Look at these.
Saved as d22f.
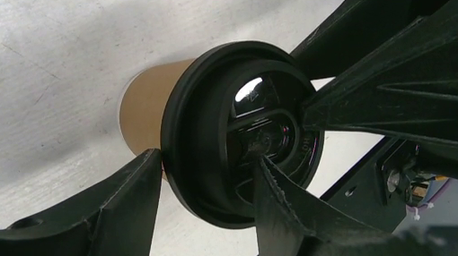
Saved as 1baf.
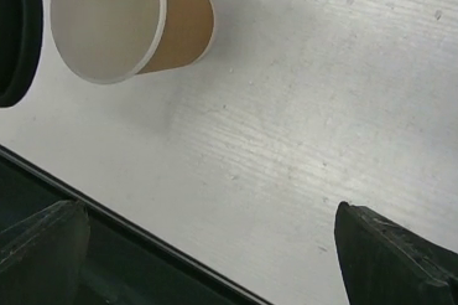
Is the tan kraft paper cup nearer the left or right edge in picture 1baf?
Left
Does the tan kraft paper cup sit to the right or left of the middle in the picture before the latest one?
Left
